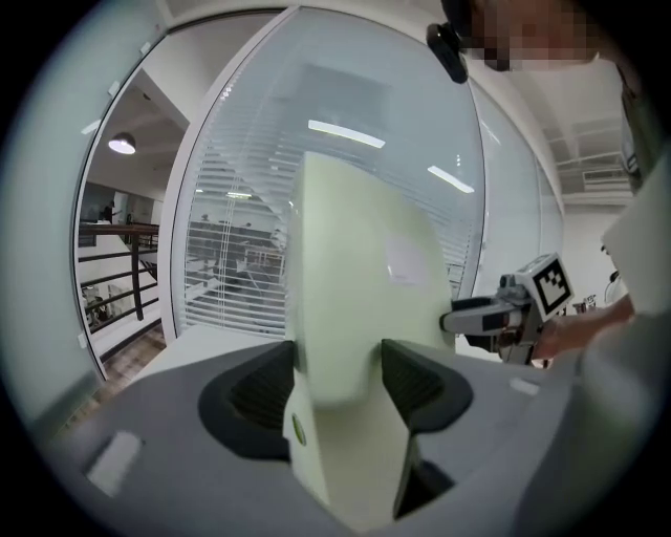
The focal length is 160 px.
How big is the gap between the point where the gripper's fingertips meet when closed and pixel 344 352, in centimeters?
2.7

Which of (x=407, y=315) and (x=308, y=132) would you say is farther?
(x=308, y=132)

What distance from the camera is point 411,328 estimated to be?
0.373 feet

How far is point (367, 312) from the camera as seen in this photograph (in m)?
0.097

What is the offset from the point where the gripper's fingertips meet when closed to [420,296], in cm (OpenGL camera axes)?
(6.4, 2.8, -1.5)

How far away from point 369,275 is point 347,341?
44 mm

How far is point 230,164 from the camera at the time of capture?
1.086 feet

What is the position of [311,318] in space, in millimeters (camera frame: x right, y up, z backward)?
(-13, -28, -81)

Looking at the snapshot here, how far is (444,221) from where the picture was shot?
480mm

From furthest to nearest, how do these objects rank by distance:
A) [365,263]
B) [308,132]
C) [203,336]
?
[308,132] > [203,336] > [365,263]

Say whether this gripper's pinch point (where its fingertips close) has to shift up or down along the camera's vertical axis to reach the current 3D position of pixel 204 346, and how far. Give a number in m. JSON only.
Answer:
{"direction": "down", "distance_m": 0.132}

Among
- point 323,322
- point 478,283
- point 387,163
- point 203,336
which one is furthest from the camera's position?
point 478,283

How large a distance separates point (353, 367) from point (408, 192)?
19.99 inches

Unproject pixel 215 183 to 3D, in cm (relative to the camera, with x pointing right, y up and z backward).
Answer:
(-32.4, 22.3, -33.0)

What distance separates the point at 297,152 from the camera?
14.39 inches

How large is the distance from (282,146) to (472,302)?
1.838 feet

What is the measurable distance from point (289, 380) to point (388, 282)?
89mm

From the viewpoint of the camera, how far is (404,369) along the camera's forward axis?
0.064 m

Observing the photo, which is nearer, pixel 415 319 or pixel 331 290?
pixel 331 290

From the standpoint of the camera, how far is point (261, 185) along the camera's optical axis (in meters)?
0.362

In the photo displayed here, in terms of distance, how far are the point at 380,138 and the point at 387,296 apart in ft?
1.698

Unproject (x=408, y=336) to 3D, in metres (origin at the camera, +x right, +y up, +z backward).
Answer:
(0.055, -0.054, -0.111)

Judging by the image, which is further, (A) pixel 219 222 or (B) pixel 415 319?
(A) pixel 219 222

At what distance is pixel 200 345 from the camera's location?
0.896 feet

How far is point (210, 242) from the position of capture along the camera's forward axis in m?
0.353

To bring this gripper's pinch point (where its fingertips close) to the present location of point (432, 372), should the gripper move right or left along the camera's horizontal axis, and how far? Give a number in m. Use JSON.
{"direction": "right", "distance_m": 0.028}

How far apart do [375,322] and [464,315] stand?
0.434 ft
